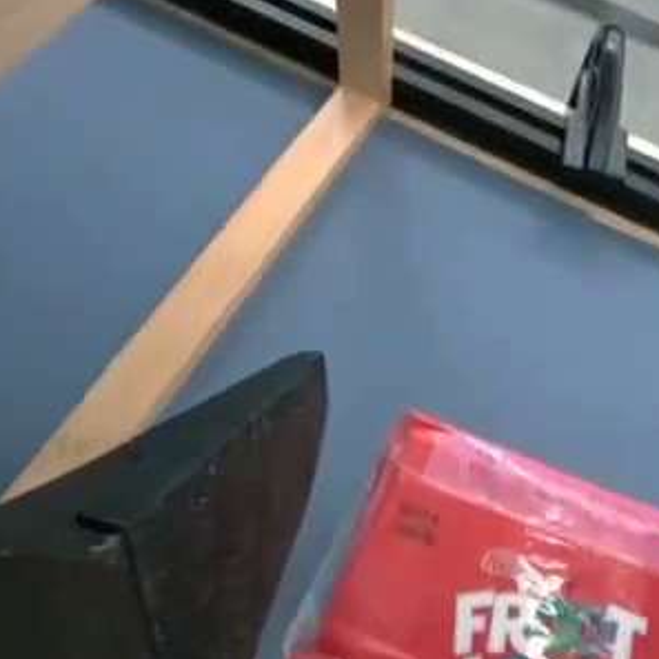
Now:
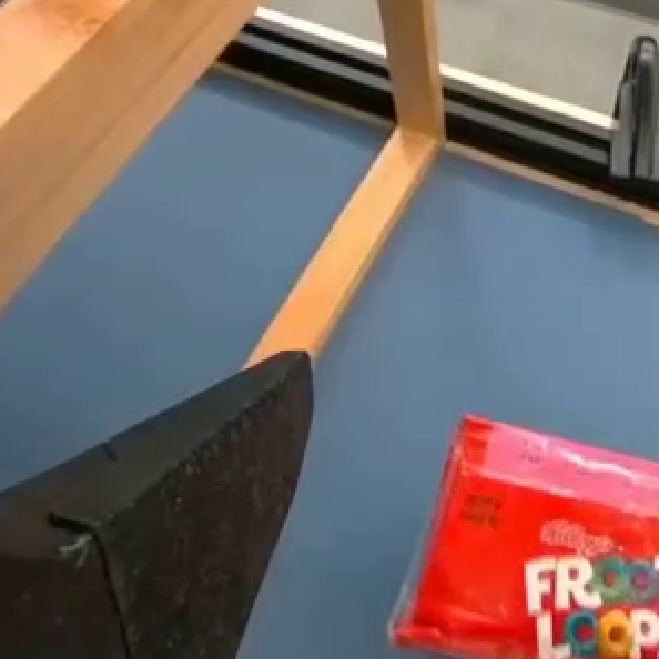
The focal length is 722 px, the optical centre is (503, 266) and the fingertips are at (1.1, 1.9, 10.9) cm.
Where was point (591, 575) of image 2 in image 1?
[533, 616]
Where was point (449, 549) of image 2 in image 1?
[372, 564]
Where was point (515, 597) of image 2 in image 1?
[442, 632]
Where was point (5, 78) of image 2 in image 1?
out of view
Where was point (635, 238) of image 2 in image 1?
[584, 235]
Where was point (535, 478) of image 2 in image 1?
[483, 494]
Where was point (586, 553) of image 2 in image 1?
[532, 590]
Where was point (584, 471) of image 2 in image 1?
[539, 494]
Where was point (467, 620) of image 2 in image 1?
[380, 652]
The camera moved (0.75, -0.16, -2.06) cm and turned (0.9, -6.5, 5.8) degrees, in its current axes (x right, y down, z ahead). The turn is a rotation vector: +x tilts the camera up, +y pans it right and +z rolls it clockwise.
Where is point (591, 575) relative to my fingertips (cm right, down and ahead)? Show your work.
Match in image 1: (533, 616)
Lens distortion: small
Without the rotation = (533, 616) rotated by (-0.9, 6.5, -5.8) degrees = (653, 626)
Disparity in x = 653 - 591 = 62 px
Pixels from centre = 653 - 503 = 150 px
Depth = (focal length · move right - pixels from centre · move ahead) / disparity = (722 · 0.75 - 150 · (-2.06)) / 62 = (541.5 - (-309)) / 62 = 850.5 / 62 = 13.7 cm
Right of the camera = (x - centre x) · depth / focal length = (591 - 503) · 13.7 / 722 = 1.7 cm
Down from the camera = (y - centre y) · depth / focal length = (575 - 266) · 13.7 / 722 = 5.9 cm
From the fingertips = (right, down, depth) - fingertips = (1.7, 5.9, 13.7) - (1.1, 1.9, 10.9) = (0.6, 4.0, 2.8) cm
Is that point where the fingertips would close? no
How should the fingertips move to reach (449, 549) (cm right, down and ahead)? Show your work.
Match in image 1: (372, 564)
Lens distortion: small
Without the rotation = (372, 564) rotated by (-0.9, 6.5, -5.8) degrees = (486, 581)
Disparity in x = 486 - 449 = 37 px
Pixels from centre = 486 - 503 = -17 px
Depth = (focal length · move right - pixels from centre · move ahead) / disparity = (722 · 0.75 - (-17) · (-2.06)) / 37 = (541.5 - 35.02) / 37 = 506.48 / 37 = 13.7 cm
Right of the camera = (x - centre x) · depth / focal length = (449 - 503) · 13.7 / 722 = -1.0 cm
Down from the camera = (y - centre y) · depth / focal length = (549 - 266) · 13.7 / 722 = 5.4 cm
From the fingertips = (right, down, depth) - fingertips = (-1.0, 5.4, 13.7) - (1.1, 1.9, 10.9) = (-2.1, 3.5, 2.8) cm
Is that point where the fingertips would close? no
